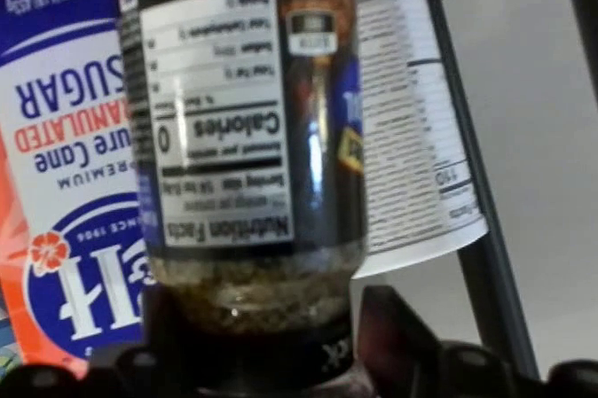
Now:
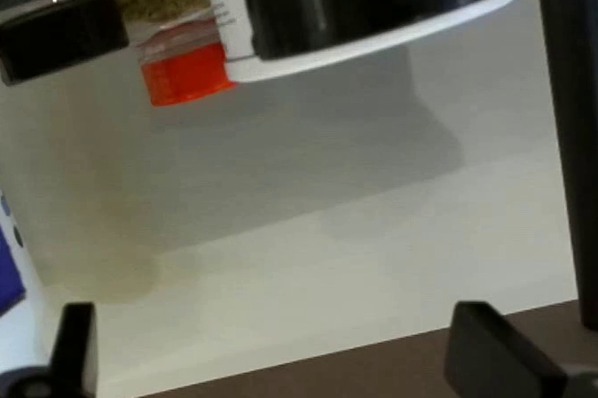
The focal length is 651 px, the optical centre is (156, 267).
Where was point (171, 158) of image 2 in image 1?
hidden
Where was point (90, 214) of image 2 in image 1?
hidden
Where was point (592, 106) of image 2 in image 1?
[499, 311]
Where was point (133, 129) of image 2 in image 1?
hidden
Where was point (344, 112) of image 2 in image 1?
hidden
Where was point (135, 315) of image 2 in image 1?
out of view
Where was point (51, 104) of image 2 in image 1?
hidden
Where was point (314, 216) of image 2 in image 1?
hidden
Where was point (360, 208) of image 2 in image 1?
hidden
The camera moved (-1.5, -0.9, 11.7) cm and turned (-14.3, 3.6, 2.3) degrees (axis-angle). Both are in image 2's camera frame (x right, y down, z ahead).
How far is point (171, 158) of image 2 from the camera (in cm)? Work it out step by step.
Match in image 1: hidden, so can't triangulate
Depth ≈ 48.7 cm
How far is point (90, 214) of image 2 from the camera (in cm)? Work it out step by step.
Match in image 1: hidden, so can't triangulate
Depth ≈ 50.6 cm
